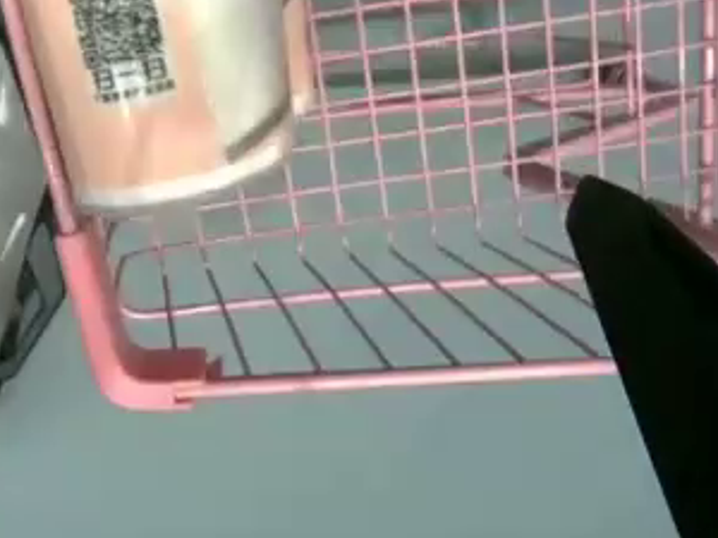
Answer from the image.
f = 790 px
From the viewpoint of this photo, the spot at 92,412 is 1003 millimetres away.
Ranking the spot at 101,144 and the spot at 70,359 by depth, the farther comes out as the spot at 70,359.
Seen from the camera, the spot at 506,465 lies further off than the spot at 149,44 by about 877 millimetres.
